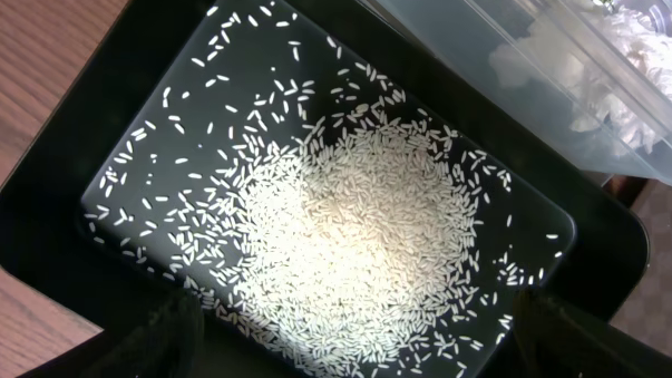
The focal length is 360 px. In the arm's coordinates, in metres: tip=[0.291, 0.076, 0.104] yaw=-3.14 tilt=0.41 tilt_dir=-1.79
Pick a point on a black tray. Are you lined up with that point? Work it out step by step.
Black tray: pixel (44, 253)
Where the gripper would land: (334, 226)
Error right in the picture ~ -0.140 m
Error up in the picture ~ -0.009 m
Picture right, in the arm's axes = (cos(yaw), sin(yaw)) = (cos(-3.14), sin(-3.14)) = (-1.000, -0.002)
Picture up, in the arm's axes = (-sin(yaw), cos(yaw)) = (0.002, -1.000)
Move = error right * picture right + error up * picture up = -0.140 * (-1.000, -0.002) + (-0.009) * (0.002, -1.000) = (0.140, 0.009) m
Target = tip + move = (0.291, 0.076) + (0.140, 0.009) = (0.431, 0.085) m
Length of the move = sqrt(0.140**2 + 0.009**2) = 0.140 m
Lined up (within 0.02 m)? 0.140 >= 0.02, so no
